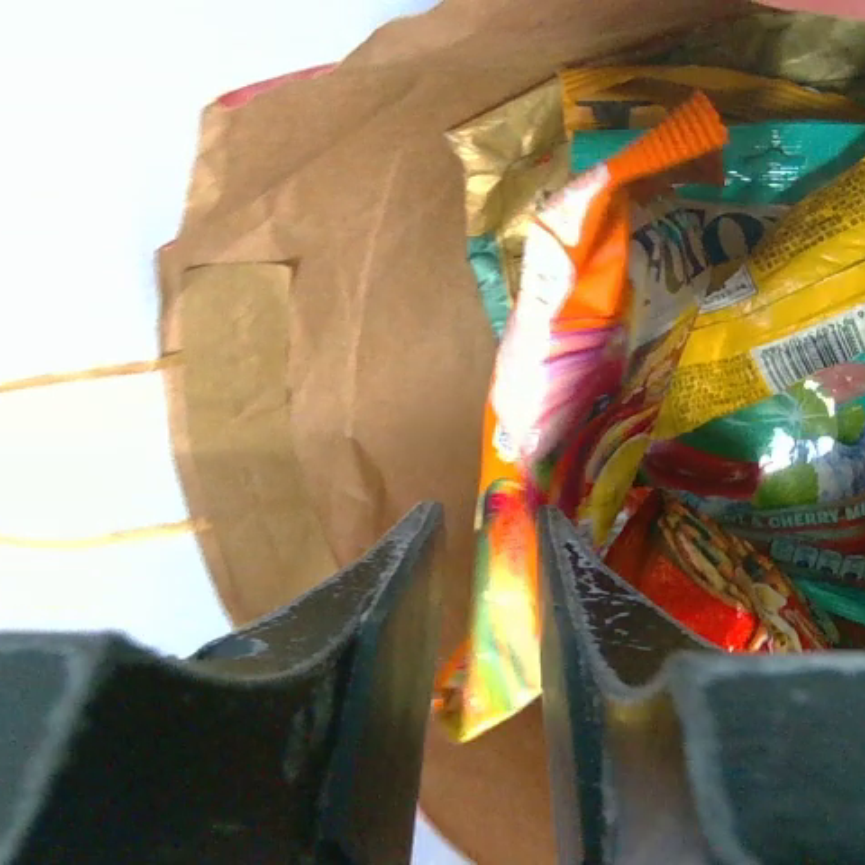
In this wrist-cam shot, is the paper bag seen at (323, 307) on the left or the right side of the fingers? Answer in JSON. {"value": "left"}
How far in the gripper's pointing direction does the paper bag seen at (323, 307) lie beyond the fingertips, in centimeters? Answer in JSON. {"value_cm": 14.1}
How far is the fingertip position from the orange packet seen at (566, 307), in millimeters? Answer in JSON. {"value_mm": 48}
